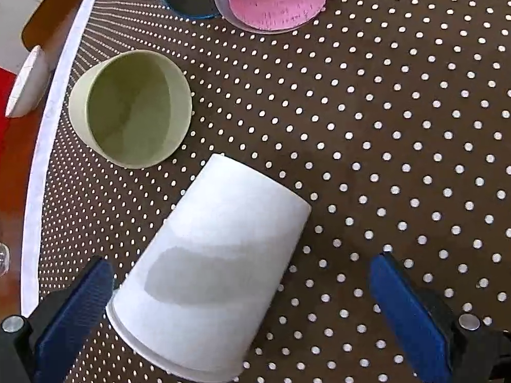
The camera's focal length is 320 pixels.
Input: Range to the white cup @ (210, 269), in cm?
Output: 11.7 centimetres
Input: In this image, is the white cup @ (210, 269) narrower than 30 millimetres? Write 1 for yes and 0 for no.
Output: 0
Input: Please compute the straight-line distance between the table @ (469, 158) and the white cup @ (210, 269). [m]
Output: 0.121 metres
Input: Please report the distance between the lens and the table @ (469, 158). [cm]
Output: 11.4 centimetres
